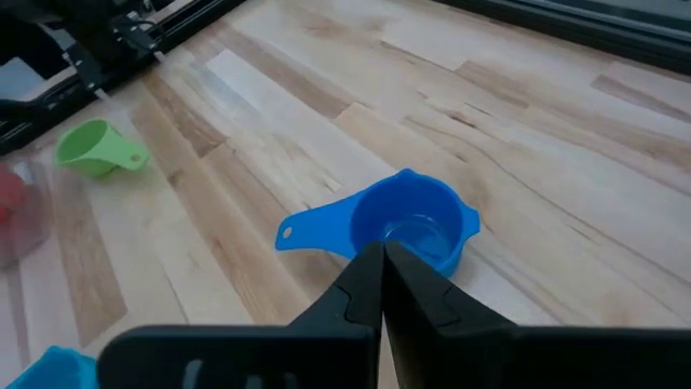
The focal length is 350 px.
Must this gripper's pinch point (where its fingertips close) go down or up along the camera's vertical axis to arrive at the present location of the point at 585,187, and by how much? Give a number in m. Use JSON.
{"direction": "up", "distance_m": 0.026}

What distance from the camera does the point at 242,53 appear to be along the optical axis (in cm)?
51.4

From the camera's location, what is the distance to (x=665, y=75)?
0.30 metres

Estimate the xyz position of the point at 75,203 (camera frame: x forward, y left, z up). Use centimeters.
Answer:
(41.6, 33.4, -0.8)

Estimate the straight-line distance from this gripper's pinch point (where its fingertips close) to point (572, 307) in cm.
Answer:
18.0

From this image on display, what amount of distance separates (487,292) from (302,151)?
0.727 feet

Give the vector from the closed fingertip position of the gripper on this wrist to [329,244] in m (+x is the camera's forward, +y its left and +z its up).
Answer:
(0.133, 0.025, -0.015)

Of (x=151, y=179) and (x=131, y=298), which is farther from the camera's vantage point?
(x=151, y=179)

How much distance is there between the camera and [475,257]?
0.25 metres

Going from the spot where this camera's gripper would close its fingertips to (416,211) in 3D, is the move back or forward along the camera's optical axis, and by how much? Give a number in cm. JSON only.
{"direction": "forward", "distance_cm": 16.1}

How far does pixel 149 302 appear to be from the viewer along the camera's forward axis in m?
0.31

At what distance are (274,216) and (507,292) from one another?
20.4 cm

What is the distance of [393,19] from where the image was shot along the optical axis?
1.503 feet

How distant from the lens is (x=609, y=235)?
23.9cm

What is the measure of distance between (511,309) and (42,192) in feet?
1.83

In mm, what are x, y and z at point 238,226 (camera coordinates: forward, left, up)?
(330, 107, -28)

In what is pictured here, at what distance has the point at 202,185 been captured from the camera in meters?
0.38

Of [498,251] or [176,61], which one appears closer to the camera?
[498,251]

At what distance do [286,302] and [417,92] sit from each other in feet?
0.81

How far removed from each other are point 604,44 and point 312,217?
12.68 inches

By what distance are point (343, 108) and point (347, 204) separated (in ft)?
0.55

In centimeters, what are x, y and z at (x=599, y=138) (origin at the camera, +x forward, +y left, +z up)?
(28.2, -20.4, 4.7)

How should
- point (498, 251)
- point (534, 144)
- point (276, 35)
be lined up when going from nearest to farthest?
1. point (498, 251)
2. point (534, 144)
3. point (276, 35)

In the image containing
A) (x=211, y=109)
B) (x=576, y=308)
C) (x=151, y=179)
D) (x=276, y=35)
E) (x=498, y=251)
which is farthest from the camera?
(x=276, y=35)

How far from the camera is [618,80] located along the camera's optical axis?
1.017 ft

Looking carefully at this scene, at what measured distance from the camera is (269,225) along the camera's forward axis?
1.051ft

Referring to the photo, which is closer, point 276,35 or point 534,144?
point 534,144
